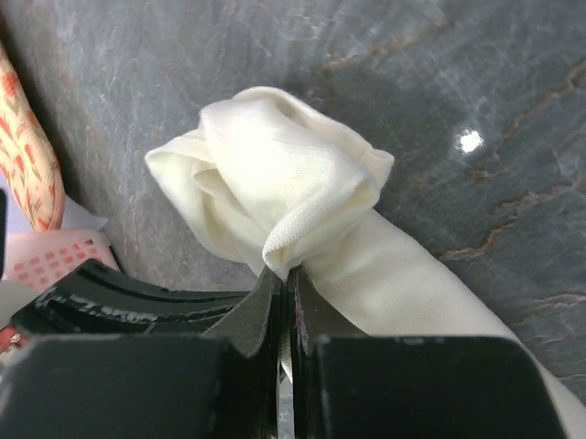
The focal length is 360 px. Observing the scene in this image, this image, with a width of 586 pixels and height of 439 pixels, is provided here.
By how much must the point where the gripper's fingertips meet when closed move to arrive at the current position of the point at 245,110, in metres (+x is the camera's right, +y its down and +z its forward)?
(-0.018, -0.069, 0.006)

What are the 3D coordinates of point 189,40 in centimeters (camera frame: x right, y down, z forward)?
(-5.6, -9.8, 19.3)

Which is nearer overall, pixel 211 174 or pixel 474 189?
pixel 474 189

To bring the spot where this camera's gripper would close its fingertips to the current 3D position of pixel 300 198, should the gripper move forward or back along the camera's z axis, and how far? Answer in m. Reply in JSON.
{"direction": "back", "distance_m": 0.020}

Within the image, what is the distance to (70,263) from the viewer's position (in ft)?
1.20

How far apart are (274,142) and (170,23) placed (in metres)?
0.12

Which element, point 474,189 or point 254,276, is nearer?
point 474,189

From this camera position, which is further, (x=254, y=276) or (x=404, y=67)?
(x=254, y=276)

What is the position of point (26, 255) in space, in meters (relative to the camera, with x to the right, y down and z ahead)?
(-0.253, 0.033, 0.338)

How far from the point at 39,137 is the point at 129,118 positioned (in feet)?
0.56

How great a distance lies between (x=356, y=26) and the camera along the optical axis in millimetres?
129

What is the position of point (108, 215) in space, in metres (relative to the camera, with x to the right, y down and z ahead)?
(-0.196, -0.006, 0.382)

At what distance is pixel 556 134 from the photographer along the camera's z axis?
10.1 cm

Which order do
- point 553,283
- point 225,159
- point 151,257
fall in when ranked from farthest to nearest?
point 151,257 → point 225,159 → point 553,283

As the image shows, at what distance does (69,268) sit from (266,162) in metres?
0.32

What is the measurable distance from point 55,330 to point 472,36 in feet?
0.56

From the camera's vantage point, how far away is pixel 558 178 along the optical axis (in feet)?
0.34

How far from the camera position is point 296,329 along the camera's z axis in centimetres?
8.4

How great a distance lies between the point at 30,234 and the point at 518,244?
416mm

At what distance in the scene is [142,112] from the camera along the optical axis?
25.5 centimetres

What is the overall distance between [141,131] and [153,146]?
0.02 metres

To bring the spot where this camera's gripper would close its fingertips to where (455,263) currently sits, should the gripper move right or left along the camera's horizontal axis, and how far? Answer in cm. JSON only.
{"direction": "right", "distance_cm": 6.5}

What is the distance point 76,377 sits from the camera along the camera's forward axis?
0.105 feet

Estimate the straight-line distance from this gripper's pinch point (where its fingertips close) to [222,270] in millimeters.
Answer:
120

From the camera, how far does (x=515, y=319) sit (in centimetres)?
12.8

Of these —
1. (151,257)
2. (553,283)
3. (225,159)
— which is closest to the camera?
(553,283)

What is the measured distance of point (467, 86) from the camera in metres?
0.11
